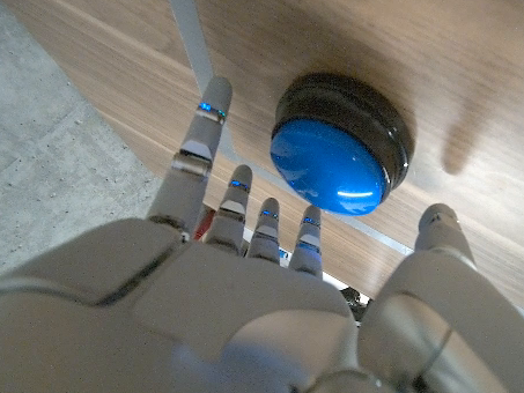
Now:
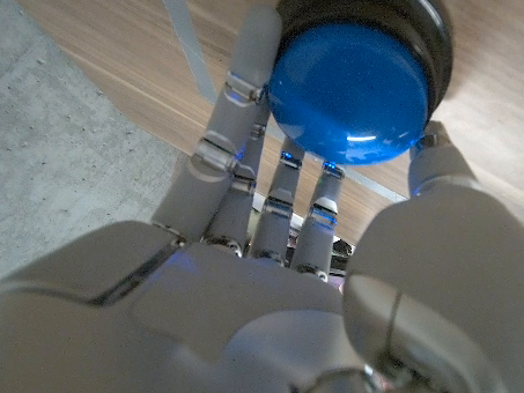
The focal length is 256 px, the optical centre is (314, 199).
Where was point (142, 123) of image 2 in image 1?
[161, 172]
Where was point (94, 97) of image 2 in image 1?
[119, 150]
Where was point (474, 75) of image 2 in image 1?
[472, 151]
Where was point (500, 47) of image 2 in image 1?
[493, 131]
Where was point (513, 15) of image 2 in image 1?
[501, 108]
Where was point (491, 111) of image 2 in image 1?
[490, 180]
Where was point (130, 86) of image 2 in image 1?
[154, 142]
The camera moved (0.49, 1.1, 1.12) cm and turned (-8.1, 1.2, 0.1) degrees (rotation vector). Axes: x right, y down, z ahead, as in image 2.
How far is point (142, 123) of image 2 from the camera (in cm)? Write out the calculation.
In image 1: (161, 172)
Lens distortion: small, but non-square pixels can throw off triangulation
Depth ≈ 43.6 cm
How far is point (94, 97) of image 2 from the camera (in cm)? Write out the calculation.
In image 1: (119, 150)
Lens distortion: small, but non-square pixels can throw off triangulation
Depth ≈ 39.9 cm
